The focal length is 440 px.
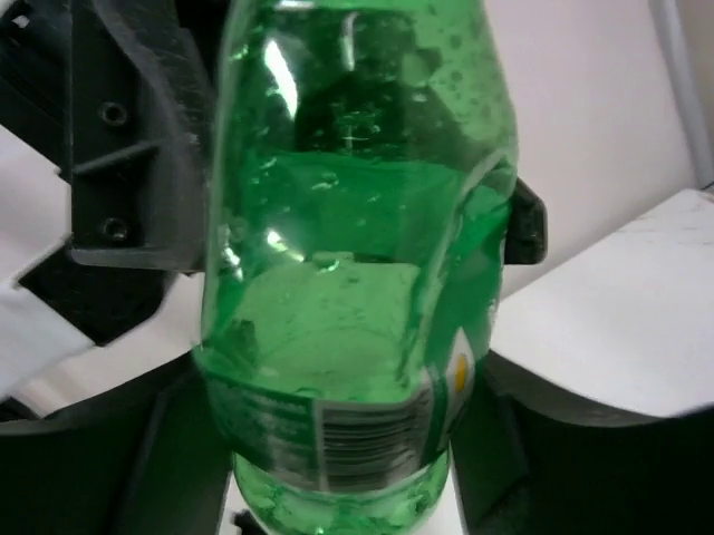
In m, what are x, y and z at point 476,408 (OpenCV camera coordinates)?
(0.026, 0.031, 0.097)

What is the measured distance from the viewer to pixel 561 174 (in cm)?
66.2

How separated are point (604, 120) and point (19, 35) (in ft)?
2.27

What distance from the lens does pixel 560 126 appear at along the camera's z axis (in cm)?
63.3

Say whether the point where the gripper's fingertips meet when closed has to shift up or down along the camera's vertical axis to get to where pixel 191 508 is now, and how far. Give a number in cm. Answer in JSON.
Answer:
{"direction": "down", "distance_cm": 3.3}

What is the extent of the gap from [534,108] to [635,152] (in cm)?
19.0

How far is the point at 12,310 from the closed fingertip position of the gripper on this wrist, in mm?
199

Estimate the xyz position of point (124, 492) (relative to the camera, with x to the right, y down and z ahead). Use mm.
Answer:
(-37, 35, 68)

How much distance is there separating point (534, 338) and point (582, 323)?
0.214 ft

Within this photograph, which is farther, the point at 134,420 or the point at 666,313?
the point at 666,313

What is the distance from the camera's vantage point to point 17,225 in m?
0.43

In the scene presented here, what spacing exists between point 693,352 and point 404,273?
0.56m

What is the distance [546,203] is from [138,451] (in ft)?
2.28

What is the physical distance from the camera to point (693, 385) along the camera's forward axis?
1.497 feet

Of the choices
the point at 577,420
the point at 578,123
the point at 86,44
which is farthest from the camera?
the point at 578,123

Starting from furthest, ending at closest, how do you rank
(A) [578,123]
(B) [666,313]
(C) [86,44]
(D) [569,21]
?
(A) [578,123]
(D) [569,21]
(B) [666,313]
(C) [86,44]

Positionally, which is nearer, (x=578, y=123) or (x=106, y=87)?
(x=106, y=87)

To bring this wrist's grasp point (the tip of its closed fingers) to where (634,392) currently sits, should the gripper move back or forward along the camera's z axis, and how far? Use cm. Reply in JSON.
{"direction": "forward", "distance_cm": 33.4}

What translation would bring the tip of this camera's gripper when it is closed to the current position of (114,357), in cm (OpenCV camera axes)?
(-35.1, 10.7, 48.7)

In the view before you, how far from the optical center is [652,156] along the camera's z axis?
26.64 inches

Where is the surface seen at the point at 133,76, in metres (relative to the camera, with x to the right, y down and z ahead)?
(-0.062, -0.053, 0.120)

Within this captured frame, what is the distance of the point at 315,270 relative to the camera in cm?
5.9

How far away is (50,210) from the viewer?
1.442ft

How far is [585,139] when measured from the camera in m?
0.65

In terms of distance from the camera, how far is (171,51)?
92mm

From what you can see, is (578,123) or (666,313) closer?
(666,313)
